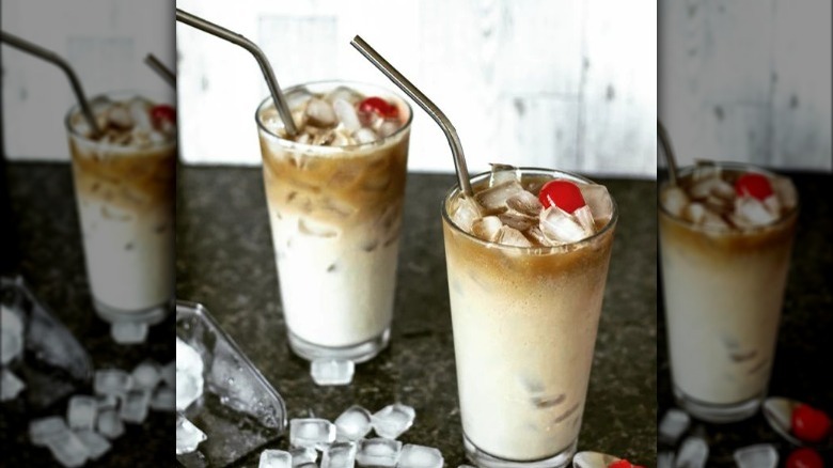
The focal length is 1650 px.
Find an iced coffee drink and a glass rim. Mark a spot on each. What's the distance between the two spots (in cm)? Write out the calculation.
Iced coffee drink: at (335, 213), depth ≈ 89.7 cm
Glass rim: at (533, 248), depth ≈ 79.0 cm
Gap in the image plane ≈ 10.2 cm
Depth gap = 89.7 − 79.0 = 10.7 cm
Straight-line distance = √(gap in the image plane² + depth gap²) = √(10.2² + 10.7²) = 14.8 cm
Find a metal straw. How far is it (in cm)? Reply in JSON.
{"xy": [425, 106], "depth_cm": 84.0}
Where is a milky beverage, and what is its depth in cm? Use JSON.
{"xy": [524, 309], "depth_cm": 80.7}
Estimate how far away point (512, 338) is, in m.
0.818
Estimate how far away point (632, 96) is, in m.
1.089
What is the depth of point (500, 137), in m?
1.098
